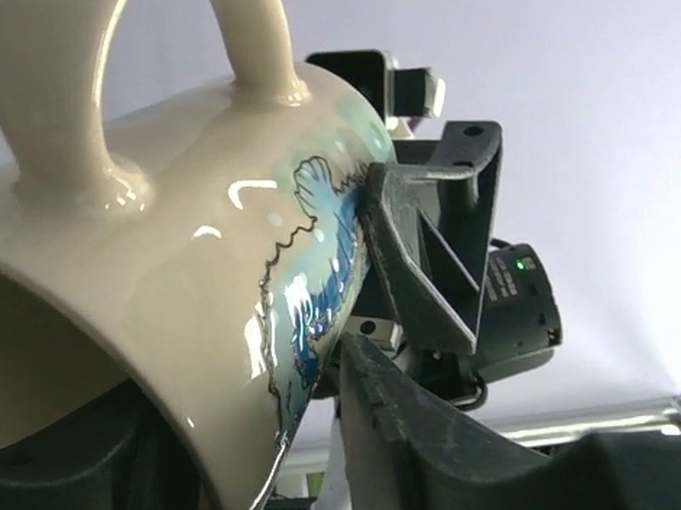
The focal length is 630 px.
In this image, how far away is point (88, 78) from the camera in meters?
0.091

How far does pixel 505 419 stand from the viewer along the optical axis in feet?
2.880

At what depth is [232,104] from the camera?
0.499 feet

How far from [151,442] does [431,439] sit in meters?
0.037

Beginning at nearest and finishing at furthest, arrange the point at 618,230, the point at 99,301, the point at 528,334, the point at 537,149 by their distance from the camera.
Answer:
the point at 99,301 < the point at 528,334 < the point at 537,149 < the point at 618,230

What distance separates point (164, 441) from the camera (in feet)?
0.284

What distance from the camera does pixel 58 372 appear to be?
0.143 m

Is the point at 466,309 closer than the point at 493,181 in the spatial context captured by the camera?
Yes

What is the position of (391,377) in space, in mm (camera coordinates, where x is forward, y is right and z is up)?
(107, 8, -21)

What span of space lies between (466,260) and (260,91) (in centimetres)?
10.8

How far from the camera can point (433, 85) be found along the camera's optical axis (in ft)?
1.020

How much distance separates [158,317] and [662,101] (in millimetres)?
757

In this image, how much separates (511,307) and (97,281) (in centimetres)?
24.7

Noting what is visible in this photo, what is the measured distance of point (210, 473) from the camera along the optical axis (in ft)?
0.308

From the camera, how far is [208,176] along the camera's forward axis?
0.121 m

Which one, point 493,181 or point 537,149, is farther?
point 537,149

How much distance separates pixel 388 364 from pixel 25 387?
86 millimetres

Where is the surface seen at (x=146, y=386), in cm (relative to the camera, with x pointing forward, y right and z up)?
(8.8, -2.8, -1.9)

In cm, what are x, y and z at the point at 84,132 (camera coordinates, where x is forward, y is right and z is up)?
(9.4, -4.0, 1.9)

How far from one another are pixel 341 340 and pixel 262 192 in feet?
0.115

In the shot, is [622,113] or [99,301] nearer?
[99,301]

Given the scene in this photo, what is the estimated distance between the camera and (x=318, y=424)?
0.813 meters

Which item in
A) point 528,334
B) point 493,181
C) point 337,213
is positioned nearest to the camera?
point 337,213
